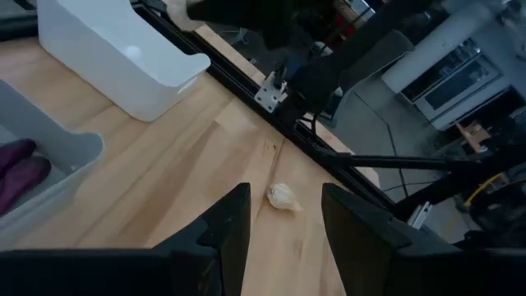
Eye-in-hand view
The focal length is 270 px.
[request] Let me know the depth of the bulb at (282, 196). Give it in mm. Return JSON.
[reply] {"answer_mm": 425}
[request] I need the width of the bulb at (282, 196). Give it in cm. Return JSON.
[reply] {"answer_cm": 4.2}
